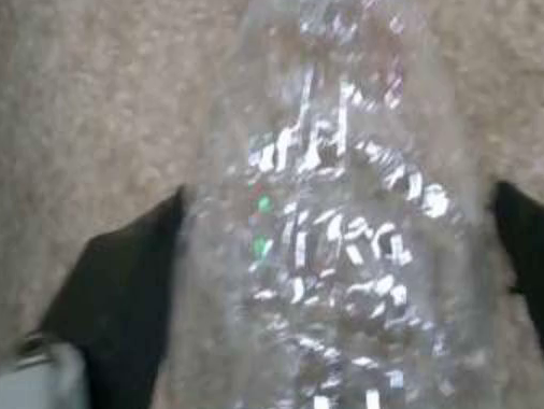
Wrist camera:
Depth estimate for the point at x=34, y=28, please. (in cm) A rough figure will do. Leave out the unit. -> 18
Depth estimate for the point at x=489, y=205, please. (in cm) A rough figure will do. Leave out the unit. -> 12
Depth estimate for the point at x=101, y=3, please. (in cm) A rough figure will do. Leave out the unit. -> 17
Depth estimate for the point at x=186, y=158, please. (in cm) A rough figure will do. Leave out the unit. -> 15
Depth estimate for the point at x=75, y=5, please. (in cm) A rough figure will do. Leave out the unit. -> 17
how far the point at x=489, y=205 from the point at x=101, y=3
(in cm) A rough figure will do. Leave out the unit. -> 12
